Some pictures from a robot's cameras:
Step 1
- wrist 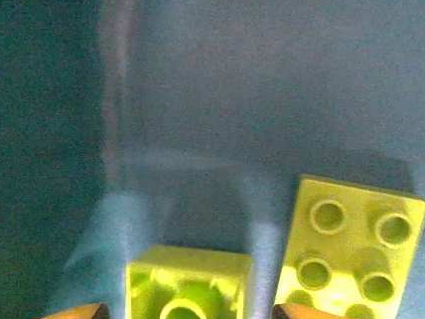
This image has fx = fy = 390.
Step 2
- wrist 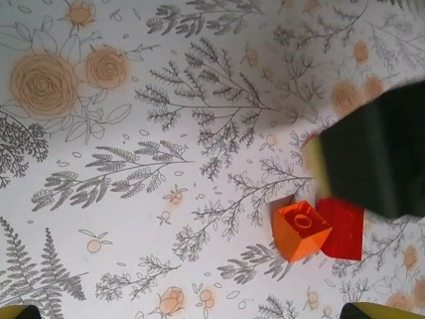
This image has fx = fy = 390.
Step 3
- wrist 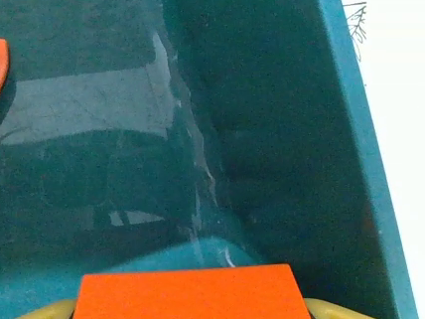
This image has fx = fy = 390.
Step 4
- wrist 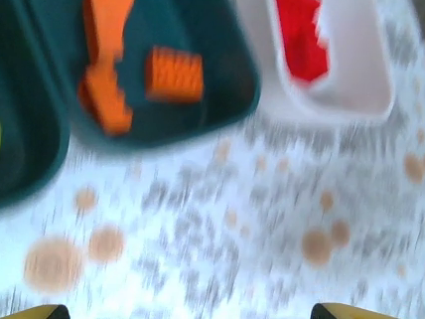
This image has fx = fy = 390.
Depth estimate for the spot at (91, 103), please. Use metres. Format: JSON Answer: {"estimate_m": 0.28}
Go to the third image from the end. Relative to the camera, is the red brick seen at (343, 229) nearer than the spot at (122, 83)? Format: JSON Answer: {"estimate": false}
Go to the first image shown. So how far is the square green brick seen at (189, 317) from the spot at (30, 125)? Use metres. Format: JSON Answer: {"estimate_m": 0.06}
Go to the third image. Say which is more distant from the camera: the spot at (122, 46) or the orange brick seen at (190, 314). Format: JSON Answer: {"estimate": "spot at (122, 46)"}
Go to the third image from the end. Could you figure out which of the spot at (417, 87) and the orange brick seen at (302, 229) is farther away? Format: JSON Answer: {"estimate": "orange brick seen at (302, 229)"}
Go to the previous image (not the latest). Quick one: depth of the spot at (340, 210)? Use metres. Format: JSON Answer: {"estimate_m": 0.09}
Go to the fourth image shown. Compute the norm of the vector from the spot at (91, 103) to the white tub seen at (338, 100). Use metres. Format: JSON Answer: {"estimate_m": 0.30}
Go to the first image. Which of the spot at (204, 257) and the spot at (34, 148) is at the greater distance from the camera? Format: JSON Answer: {"estimate": "spot at (204, 257)"}
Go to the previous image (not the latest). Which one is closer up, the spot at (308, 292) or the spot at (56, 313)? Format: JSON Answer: {"estimate": "spot at (56, 313)"}
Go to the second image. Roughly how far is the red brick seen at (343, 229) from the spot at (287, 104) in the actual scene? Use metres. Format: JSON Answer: {"estimate_m": 0.11}
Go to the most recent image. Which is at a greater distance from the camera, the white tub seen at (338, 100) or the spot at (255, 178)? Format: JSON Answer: {"estimate": "white tub seen at (338, 100)"}
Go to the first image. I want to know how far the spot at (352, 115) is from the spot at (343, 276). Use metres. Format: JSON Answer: {"estimate_m": 0.04}
